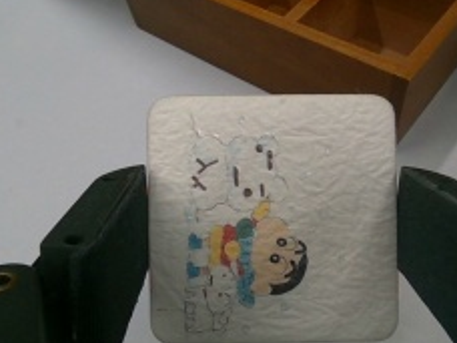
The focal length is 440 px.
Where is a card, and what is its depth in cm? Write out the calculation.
Location: (271, 165)
Endpoints: (151, 221), (396, 217)
Apparent size = √((396 - 151)² + (221 - 217)²) = 245 px
True size ≈ 5.1 cm
Depth = focal length × true size / apparent size = 440 × 5.1 / 245 = 9.2 cm
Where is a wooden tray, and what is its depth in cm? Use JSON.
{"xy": [317, 23], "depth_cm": 21.8}
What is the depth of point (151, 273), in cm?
9.1
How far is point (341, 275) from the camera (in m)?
0.09
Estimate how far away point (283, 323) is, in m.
0.09
